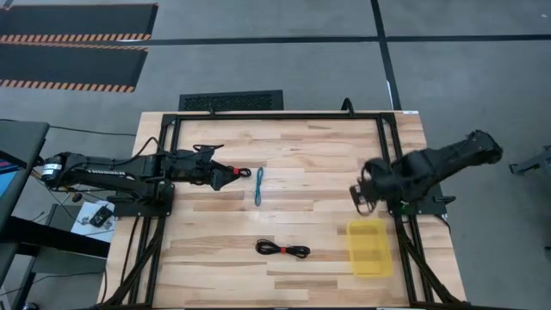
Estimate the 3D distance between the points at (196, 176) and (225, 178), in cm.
8.3
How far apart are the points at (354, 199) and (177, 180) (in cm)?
49.7
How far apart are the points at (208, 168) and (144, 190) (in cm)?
25.0
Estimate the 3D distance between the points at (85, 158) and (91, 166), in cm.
2.7
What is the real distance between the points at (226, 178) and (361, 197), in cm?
39.0
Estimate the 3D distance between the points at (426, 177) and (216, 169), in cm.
52.4
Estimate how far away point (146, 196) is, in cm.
88.8
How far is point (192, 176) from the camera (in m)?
0.792
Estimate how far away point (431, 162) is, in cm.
60.6
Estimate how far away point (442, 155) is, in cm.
62.3
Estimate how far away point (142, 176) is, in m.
0.736
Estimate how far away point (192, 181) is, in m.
0.799
